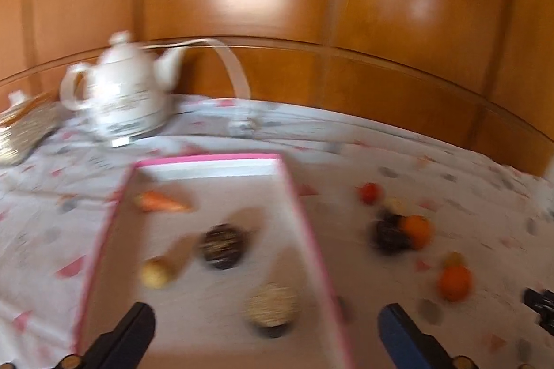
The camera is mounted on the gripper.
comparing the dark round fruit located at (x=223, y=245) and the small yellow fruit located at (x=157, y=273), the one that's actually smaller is the small yellow fruit.
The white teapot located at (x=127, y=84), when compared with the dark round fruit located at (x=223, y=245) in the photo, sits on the left.
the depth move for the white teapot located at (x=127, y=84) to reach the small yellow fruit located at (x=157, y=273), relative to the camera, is closer
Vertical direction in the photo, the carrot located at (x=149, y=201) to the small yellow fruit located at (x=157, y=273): down.
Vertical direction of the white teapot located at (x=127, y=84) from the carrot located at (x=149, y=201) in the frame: up
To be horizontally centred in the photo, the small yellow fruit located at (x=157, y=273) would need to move right.
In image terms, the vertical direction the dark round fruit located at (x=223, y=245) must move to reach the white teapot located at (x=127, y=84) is up.
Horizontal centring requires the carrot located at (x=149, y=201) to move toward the right.
